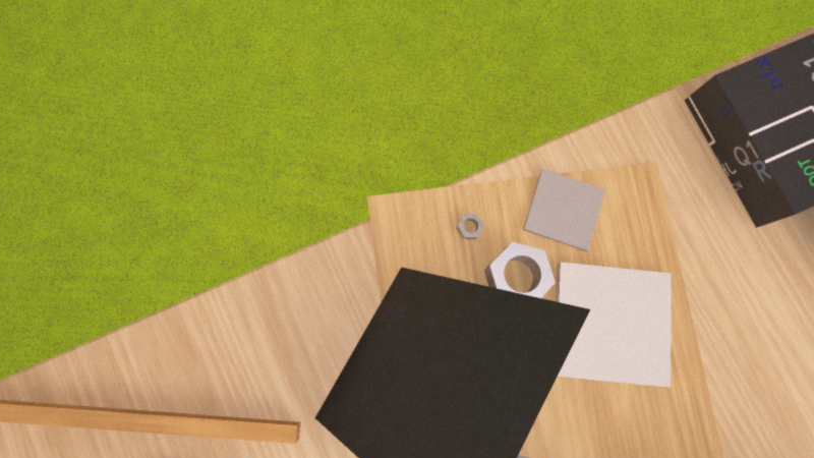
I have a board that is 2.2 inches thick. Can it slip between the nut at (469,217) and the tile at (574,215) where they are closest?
No
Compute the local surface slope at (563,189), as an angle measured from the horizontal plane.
0 deg
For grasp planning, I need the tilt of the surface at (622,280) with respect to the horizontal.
0 deg
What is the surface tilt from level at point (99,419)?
0 deg
